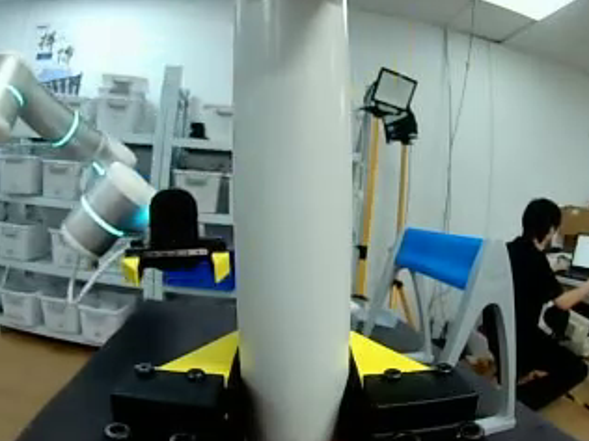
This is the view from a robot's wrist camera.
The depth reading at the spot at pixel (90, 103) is 2.14 m.
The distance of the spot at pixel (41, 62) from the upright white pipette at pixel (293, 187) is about 3.41 m.
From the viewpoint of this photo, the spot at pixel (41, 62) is 2.51 m away.
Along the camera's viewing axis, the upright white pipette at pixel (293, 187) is 0.07 m out.
